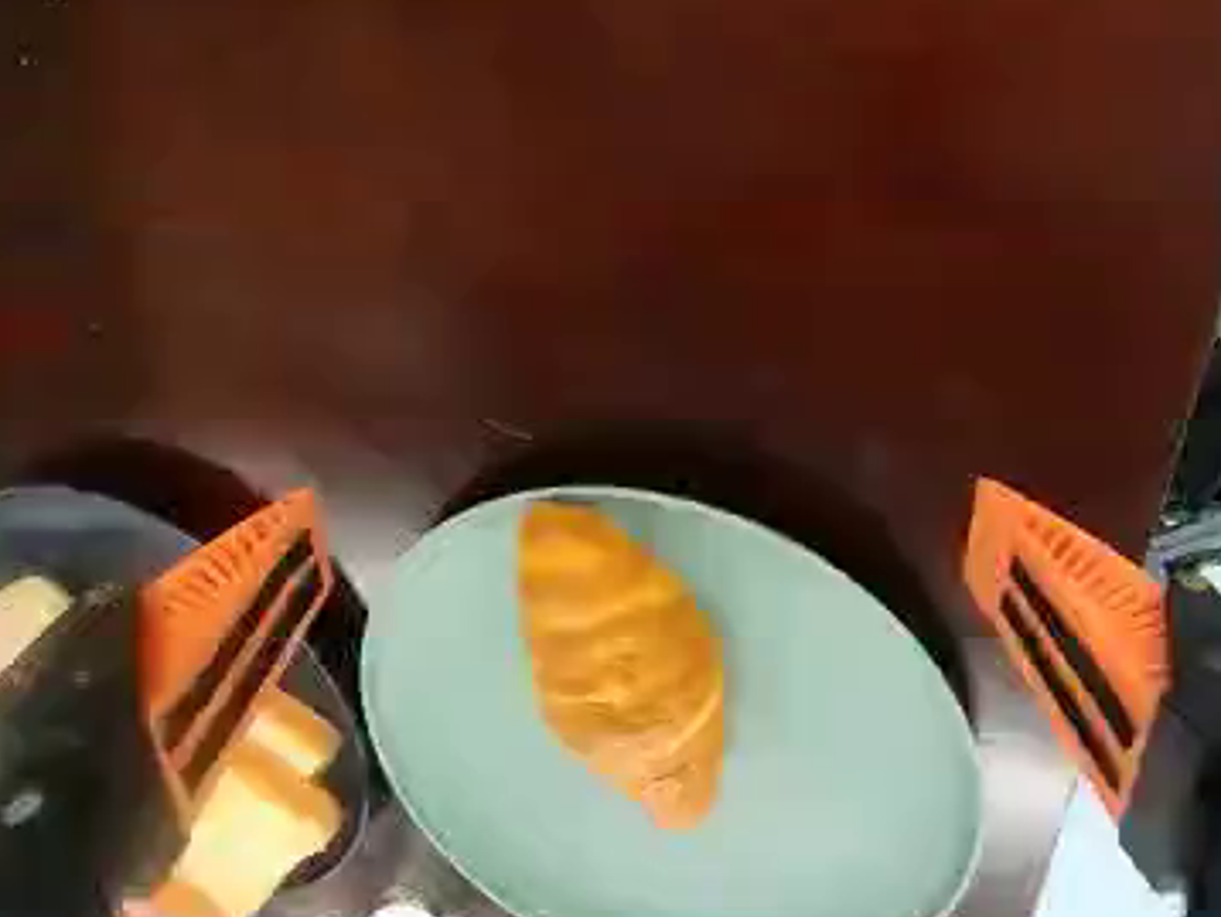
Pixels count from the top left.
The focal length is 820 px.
- How long would the croissant be if I held it up to a ruler, in m? No need to be exact. Reply in plain English.
- Tip to tip, the croissant measures about 0.10m.
- Width of the croissant please. Report lengths in m. No need to be exact. Reply in plain English.
- The span of the croissant from edge to edge is 0.07m.
- which is deeper the black plate or the croissant
Reply in plain English.
- When the black plate and the croissant are compared by camera distance, the farther is the black plate.
- Any idea how far the croissant is from the black plate, in m? No need to be exact. Reply in plain English.
- The Euclidean distance from the croissant to the black plate measures 0.29m.
